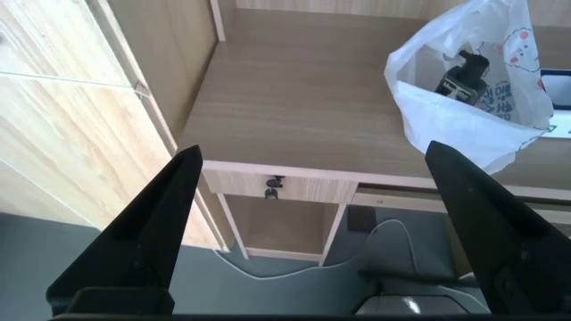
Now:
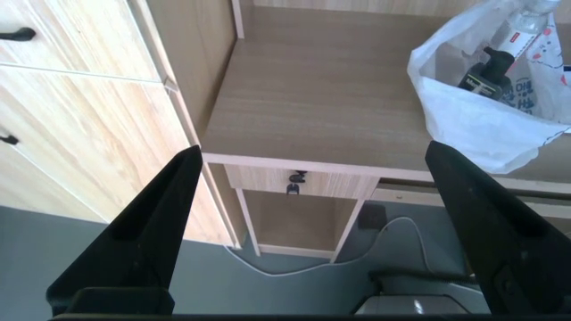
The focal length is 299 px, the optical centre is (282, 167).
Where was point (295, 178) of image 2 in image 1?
[272, 183]
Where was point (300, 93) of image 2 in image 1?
[279, 96]
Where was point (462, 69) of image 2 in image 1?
[442, 73]
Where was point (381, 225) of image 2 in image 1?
[370, 227]
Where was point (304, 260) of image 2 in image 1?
[293, 264]
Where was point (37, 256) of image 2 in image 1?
[23, 260]
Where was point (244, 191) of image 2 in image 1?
[226, 195]
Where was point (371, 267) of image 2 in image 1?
[360, 270]
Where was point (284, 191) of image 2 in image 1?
[263, 195]
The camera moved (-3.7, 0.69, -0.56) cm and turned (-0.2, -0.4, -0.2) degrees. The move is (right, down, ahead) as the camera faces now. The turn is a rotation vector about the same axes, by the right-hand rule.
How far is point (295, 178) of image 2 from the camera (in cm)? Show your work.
Match in image 1: (272, 183)
Lens distortion: small
With the camera's turn undone = (272, 183) rotated by (0.2, 0.4, 0.2) degrees = (274, 182)
Parallax in x = 274 - 295 = -21 px
Pixels from centre = 274 - 282 = -8 px
Depth = (focal length · move right - pixels from centre · move ahead) / parallax = (299 · (-3.7) - (-8) · (-0.56)) / (-21) = (-1106.3 - 4.48) / (-21) = -1110.78 / (-21) = 52.9 cm
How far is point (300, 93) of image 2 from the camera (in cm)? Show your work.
Match in image 1: (279, 96)
Lens distortion: small
With the camera's turn undone = (279, 96) rotated by (0.2, 0.4, 0.2) degrees = (281, 95)
Parallax in x = 281 - 300 = -19 px
Pixels from centre = 281 - 282 = -1 px
Depth = (focal length · move right - pixels from centre · move ahead) / parallax = (299 · (-3.7) - (-1) · (-0.56)) / (-19) = (-1106.3 - 0.56) / (-19) = -1106.86 / (-19) = 58.3 cm
